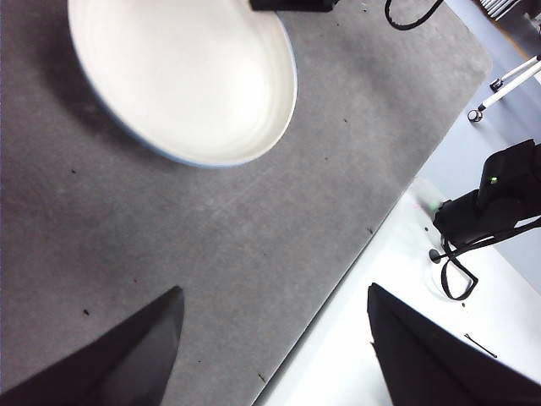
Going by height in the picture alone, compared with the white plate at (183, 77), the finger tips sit lower.
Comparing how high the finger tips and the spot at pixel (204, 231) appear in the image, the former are lower.
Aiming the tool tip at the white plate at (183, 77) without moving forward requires 103 mm left and 53 mm up.
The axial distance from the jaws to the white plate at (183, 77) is 332 mm.
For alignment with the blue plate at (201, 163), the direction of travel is left.
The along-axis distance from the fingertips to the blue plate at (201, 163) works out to 249 mm.
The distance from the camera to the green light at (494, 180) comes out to 472 mm.
